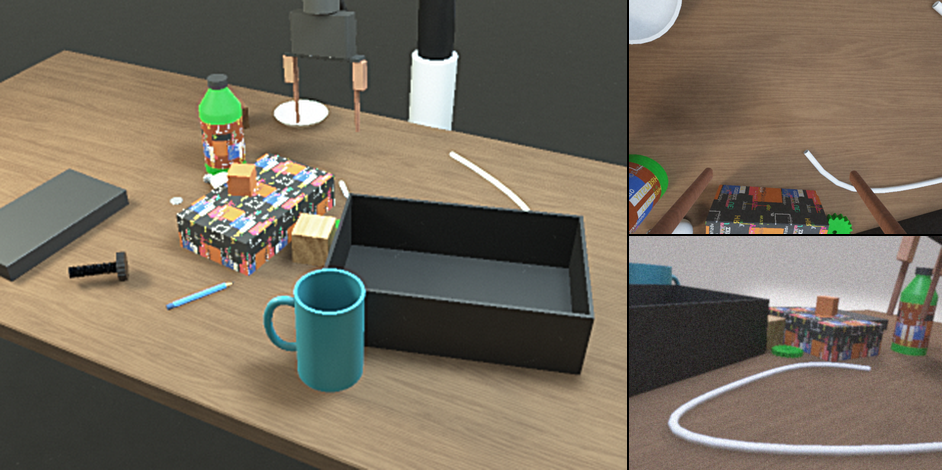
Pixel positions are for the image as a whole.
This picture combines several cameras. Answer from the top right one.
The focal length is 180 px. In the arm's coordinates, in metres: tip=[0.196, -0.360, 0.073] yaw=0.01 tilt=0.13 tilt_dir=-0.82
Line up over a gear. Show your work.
Gear: pixel (838, 224)
Going straight down, the gripper lands at: (776, 132)
Gap right in the image: about 0.085 m
Gap up in the image: about -0.131 m
Image right, in the arm's axes = (cos(yaw), sin(yaw)) = (cos(0.01), sin(0.01)) = (1.000, 0.010)
Image up, in the arm's axes = (-sin(yaw), cos(yaw)) = (-0.010, 1.000)
Move = gap right * image right + gap up * image up = 0.085 * (1.000, 0.010) + (-0.131) * (-0.010, 1.000) = (0.086, -0.130) m
Target = tip + move = (0.196, -0.360) + (0.086, -0.130) = (0.282, -0.490) m
Distance to move = sqrt(0.086^2 + (-0.130)^2) = 0.156 m
Already lined up (within 0.02 m)? 0.156 >= 0.02, so no
